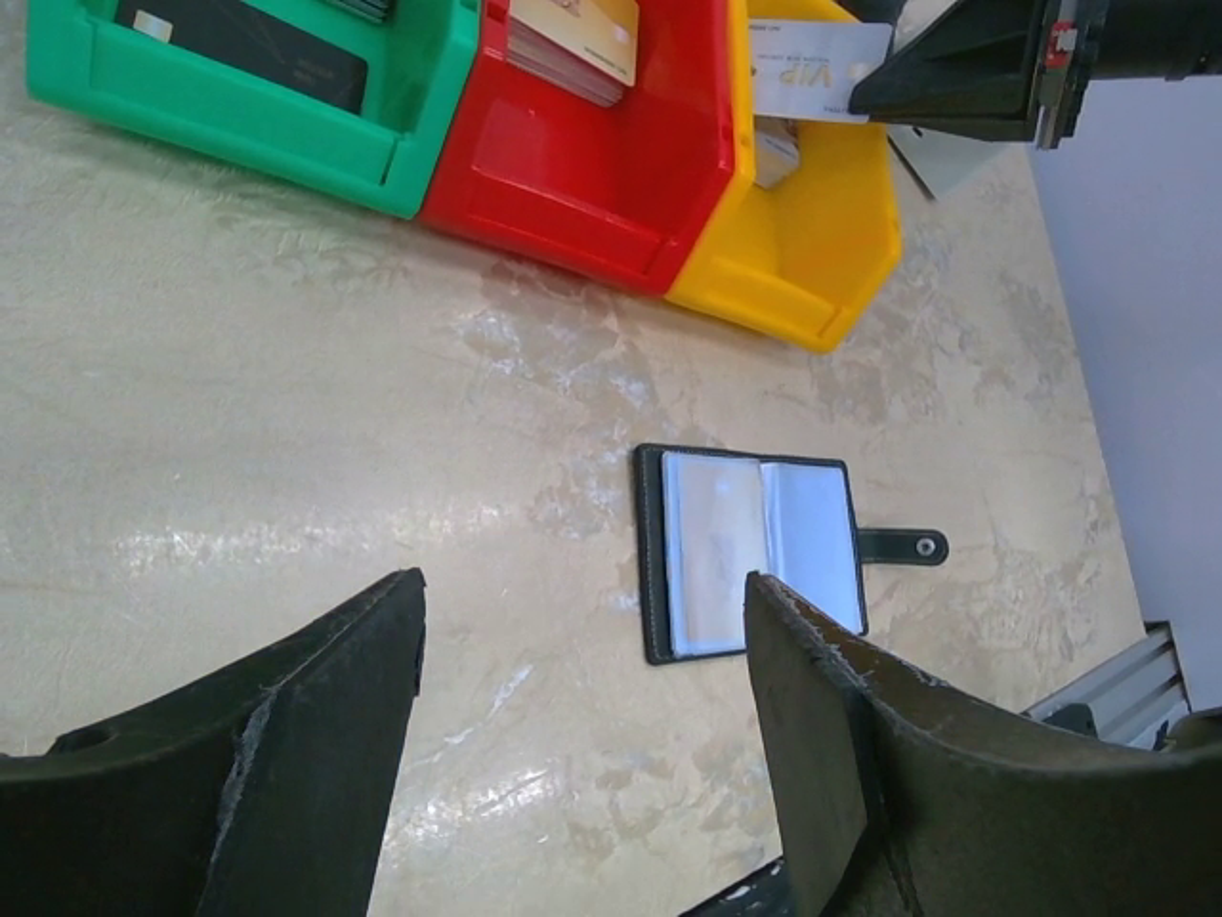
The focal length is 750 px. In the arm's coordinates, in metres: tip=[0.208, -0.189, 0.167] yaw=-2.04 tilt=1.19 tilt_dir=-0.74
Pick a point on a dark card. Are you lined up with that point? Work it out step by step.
Dark card: at (231, 33)
Going straight down, the gripper lands at: (359, 624)
Error right in the image ≈ -0.073 m
Error up in the image ≈ 0.214 m
Image right, in the arm's axes = (cos(yaw), sin(yaw)) = (cos(-2.04), sin(-2.04)) = (-0.452, -0.892)
Image up, in the arm's axes = (-sin(yaw), cos(yaw)) = (0.892, -0.452)
Move = error right × image right + error up × image up = -0.073 × (-0.452, -0.892) + 0.214 × (0.892, -0.452) = (0.224, -0.032) m
Goal = tip + move = (0.208, -0.189) + (0.224, -0.032) = (0.432, -0.221) m
Distance to move = √(0.224² + (-0.032)²) = 0.226 m
Lined up (within 0.02 m)? 0.226 ≥ 0.02, so no
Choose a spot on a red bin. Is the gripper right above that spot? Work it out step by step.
Red bin: at (592, 211)
Going straight down, the gripper lands at: (359, 624)
Error right in the image ≈ 0.066 m
Error up in the image ≈ 0.170 m
Image right, in the arm's axes = (cos(yaw), sin(yaw)) = (cos(-2.04), sin(-2.04)) = (-0.452, -0.892)
Image up, in the arm's axes = (-sin(yaw), cos(yaw)) = (0.892, -0.452)
Move = error right × image right + error up × image up = 0.066 × (-0.452, -0.892) + 0.170 × (0.892, -0.452) = (0.122, -0.136) m
Goal = tip + move = (0.208, -0.189) + (0.122, -0.136) = (0.330, -0.325) m
Distance to move = √(0.122² + (-0.136)²) = 0.183 m
Lined up (within 0.02 m)? 0.183 ≥ 0.02, so no
